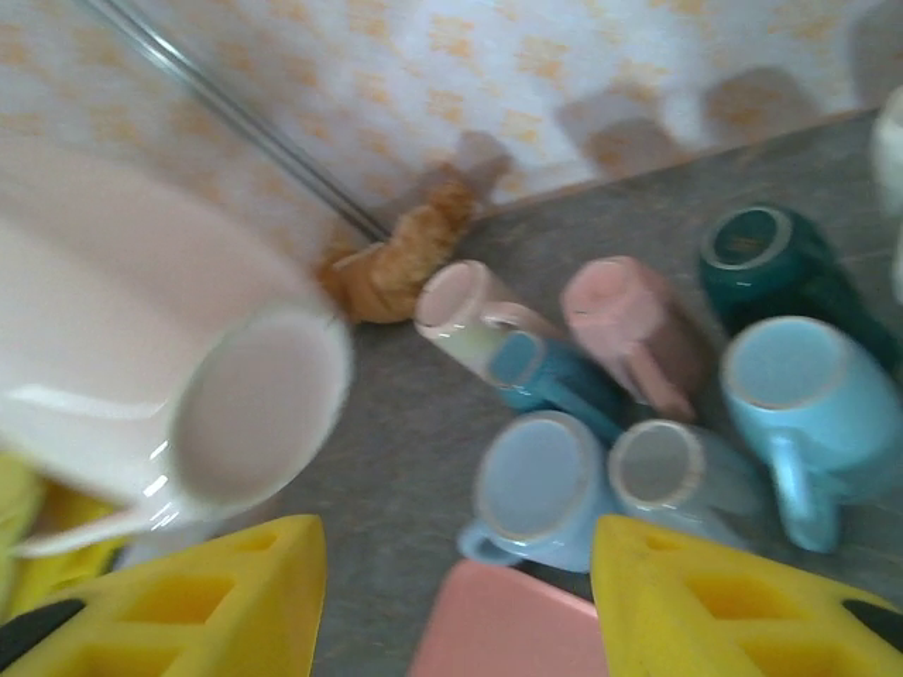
To aim the arm at the pink tray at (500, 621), jog it 0.033m to the right and 0.318m down.
With respect to the fingers, the handle at (807, 508) is located on the right.
The gap between the jaw tips and the pale blue mug at (813, 402) is about 0.247m.
In the pointing direction, the distance still to close between the jaws and the handle at (807, 508) is 0.149m.
